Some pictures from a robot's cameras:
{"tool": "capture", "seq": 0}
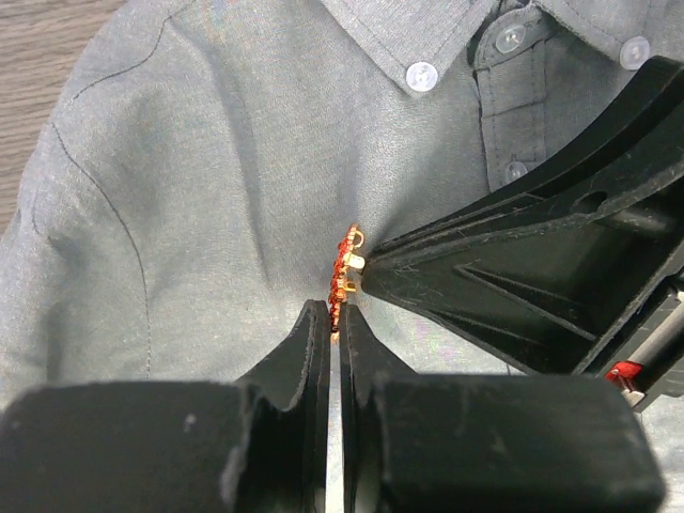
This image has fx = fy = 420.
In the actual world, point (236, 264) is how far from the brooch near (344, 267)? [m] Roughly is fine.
approximately 0.06 m
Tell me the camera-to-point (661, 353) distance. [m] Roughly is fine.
approximately 0.13 m
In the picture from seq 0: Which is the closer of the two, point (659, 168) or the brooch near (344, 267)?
point (659, 168)
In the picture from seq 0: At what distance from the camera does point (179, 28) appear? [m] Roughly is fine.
approximately 0.16 m
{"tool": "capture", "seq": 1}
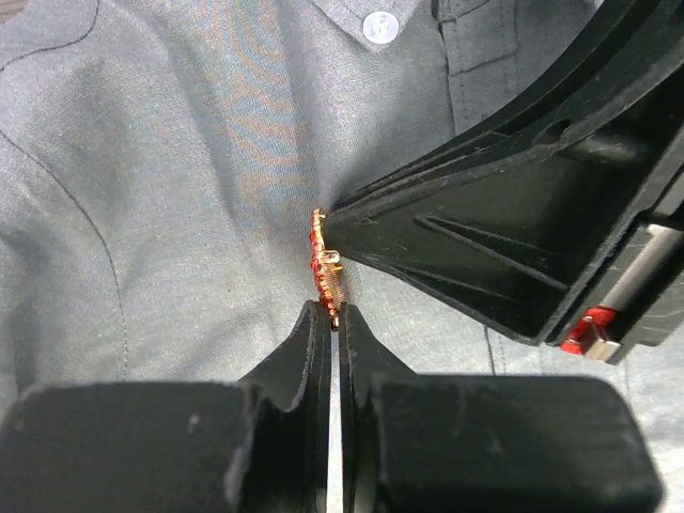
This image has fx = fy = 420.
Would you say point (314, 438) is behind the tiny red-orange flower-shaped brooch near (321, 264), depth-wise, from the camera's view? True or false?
false
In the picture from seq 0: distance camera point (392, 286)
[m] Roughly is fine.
approximately 0.16 m
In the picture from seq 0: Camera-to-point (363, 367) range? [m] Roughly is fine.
approximately 0.09 m
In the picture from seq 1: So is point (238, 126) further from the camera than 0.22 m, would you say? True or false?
false
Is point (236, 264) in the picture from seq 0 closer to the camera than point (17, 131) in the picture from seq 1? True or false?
false
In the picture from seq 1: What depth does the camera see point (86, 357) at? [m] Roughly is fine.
approximately 0.18 m
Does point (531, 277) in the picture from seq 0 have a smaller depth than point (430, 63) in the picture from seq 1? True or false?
true
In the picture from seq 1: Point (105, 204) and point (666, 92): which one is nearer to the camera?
point (666, 92)
